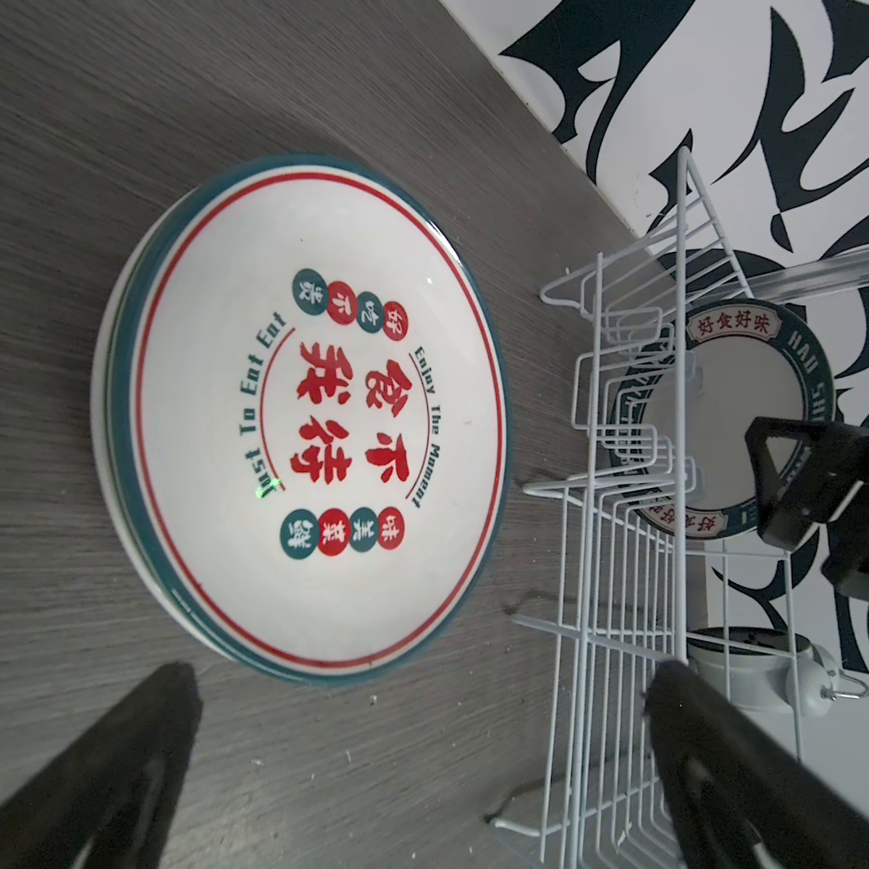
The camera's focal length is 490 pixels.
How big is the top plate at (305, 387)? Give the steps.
Real span ≈ 18.9 cm
Opposite edges: (265, 161), (348, 675)
Span in the image = √((348 - 265)² + (675 - 161)²) = 521 px
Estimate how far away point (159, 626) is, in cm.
17.4
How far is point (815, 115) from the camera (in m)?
0.458
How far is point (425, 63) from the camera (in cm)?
31.4
